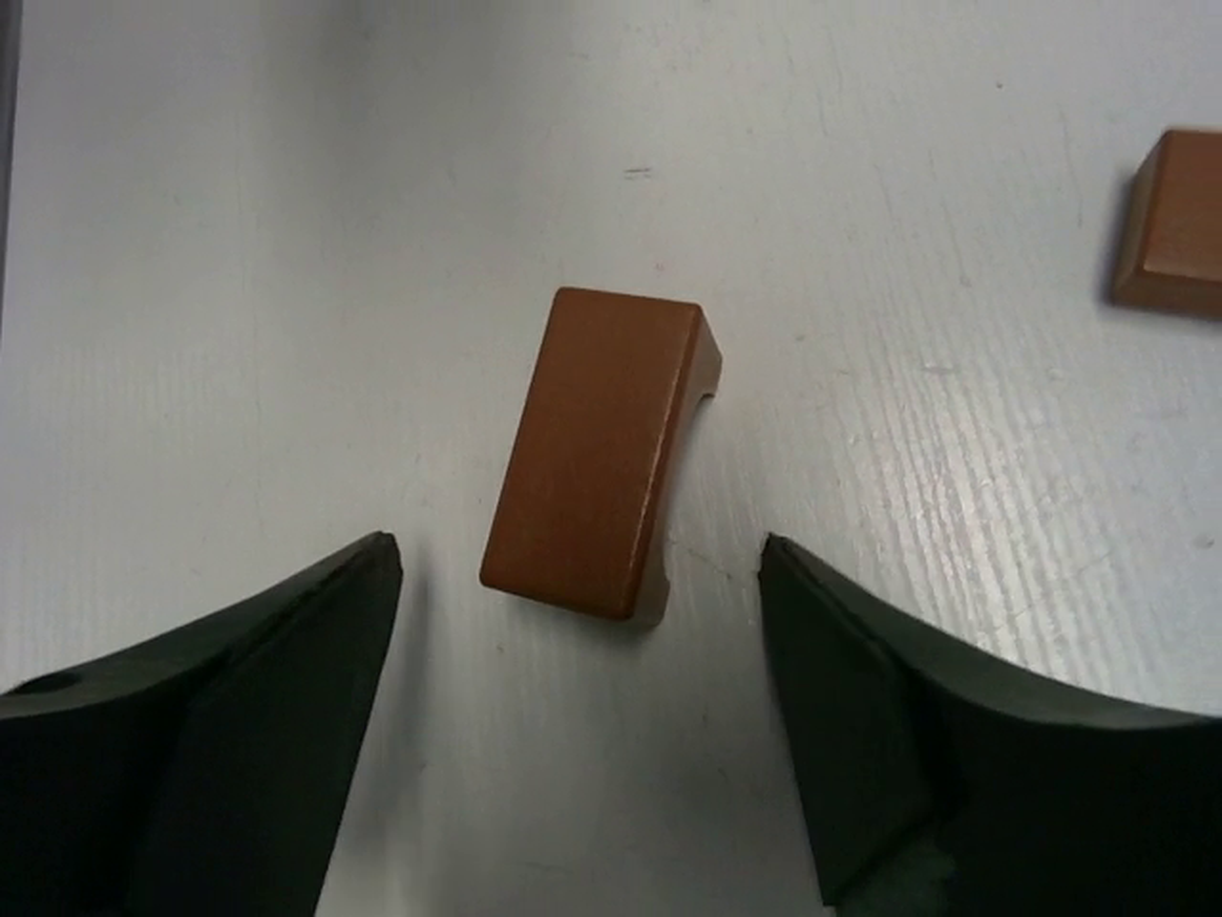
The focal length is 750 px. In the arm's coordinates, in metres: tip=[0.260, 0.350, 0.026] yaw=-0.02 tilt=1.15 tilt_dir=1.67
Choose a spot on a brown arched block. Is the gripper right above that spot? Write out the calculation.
Brown arched block: pixel (625, 367)
Where the gripper would land: (579, 553)
Error right in the picture: about 0.013 m
Error up in the picture: about 0.031 m
Picture right, in the arm's axes = (cos(yaw), sin(yaw)) = (cos(-0.02), sin(-0.02)) = (1.000, -0.020)
Picture up, in the arm's axes = (-sin(yaw), cos(yaw)) = (0.020, 1.000)
Move = error right * picture right + error up * picture up = 0.013 * (1.000, -0.020) + 0.031 * (0.020, 1.000) = (0.014, 0.031) m
New position = tip + move = (0.260, 0.350) + (0.014, 0.031) = (0.274, 0.381) m
Length of the move = sqrt(0.014^2 + 0.031^2) = 0.034 m
Lined up (within 0.02 m)? 0.034 >= 0.02, so no
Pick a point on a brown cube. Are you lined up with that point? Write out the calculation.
Brown cube: pixel (1169, 268)
Where the gripper would land: (579, 553)
Error right in the picture: about 0.109 m
Error up in the picture: about 0.046 m
Picture right, in the arm's axes = (cos(yaw), sin(yaw)) = (cos(-0.02), sin(-0.02)) = (1.000, -0.020)
Picture up, in the arm's axes = (-sin(yaw), cos(yaw)) = (0.020, 1.000)
Move = error right * picture right + error up * picture up = 0.109 * (1.000, -0.020) + 0.046 * (0.020, 1.000) = (0.110, 0.044) m
New position = tip + move = (0.260, 0.350) + (0.110, 0.044) = (0.370, 0.394) m
Length of the move = sqrt(0.110^2 + 0.044^2) = 0.118 m
Lined up (within 0.02 m)? 0.118 >= 0.02, so no
